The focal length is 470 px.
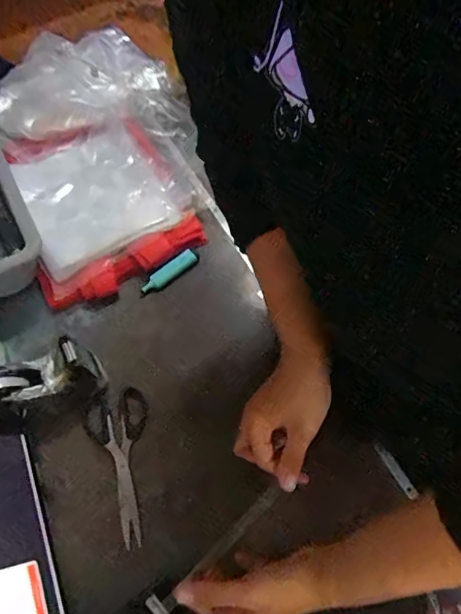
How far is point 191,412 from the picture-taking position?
635 millimetres

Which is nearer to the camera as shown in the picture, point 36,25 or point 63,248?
point 63,248

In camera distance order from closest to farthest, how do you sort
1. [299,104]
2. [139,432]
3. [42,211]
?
[299,104], [139,432], [42,211]

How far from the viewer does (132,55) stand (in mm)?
921

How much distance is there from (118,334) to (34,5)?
0.980 metres

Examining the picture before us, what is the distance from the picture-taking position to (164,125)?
792mm

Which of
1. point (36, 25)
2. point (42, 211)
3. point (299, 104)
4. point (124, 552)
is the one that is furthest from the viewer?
point (36, 25)

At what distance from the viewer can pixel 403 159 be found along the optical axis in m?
0.483

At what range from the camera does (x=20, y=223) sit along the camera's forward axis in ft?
2.319

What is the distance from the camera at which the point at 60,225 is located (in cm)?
73.4

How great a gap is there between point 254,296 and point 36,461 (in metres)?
0.376

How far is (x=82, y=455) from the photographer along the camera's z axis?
1.954 feet

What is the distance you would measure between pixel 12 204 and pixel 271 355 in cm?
46.5

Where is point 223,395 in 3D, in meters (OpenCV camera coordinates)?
(-0.011, 0.126, 0.649)

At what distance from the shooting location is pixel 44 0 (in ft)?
3.985

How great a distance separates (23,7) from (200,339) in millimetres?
1013

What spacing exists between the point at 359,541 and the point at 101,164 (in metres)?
0.692

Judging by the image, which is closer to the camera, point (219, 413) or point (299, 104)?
point (299, 104)

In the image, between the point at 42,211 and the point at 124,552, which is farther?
the point at 42,211

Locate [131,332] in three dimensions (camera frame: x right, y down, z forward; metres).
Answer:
(-0.147, 0.040, 0.692)

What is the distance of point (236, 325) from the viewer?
702mm

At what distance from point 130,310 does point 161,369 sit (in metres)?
0.104

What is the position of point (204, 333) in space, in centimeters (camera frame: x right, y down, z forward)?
(-4.0, 4.1, 69.8)
